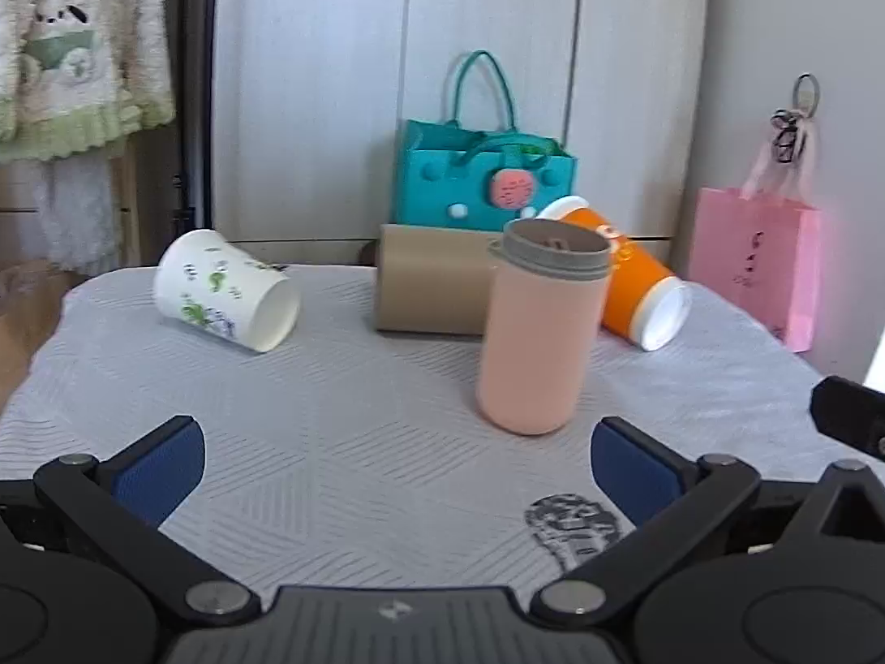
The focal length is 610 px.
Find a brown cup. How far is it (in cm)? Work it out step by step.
Location: (433, 291)
Edge pixels: (431, 335), (440, 228)
Apparent size = √((440 − 431)² + (335 − 228)²) = 107 px
Physical size ≈ 7.6 cm
Depth = focal length × physical size ÷ apparent size = 610 × 7.6 ÷ 107 = 43.3 cm
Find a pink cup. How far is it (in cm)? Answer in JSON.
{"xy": [534, 336], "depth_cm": 30.5}
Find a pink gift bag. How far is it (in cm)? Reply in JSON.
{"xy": [753, 275], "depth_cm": 98.0}
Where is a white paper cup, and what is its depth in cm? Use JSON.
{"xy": [226, 291], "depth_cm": 37.8}
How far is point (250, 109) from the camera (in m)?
1.032
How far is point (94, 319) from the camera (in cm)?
40.1
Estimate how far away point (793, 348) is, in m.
0.894
